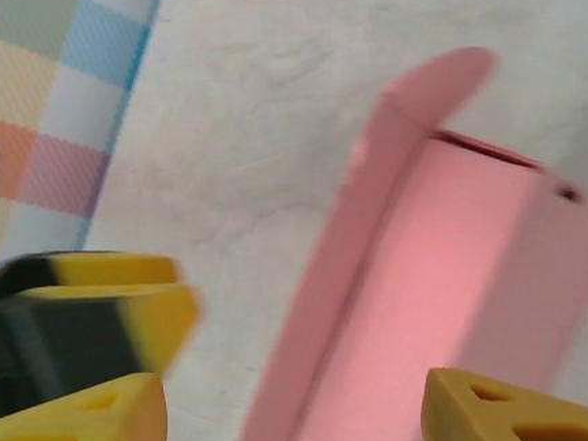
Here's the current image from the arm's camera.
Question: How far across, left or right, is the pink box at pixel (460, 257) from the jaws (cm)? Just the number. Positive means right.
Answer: +5.5

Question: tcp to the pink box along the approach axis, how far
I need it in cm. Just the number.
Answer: 7.7

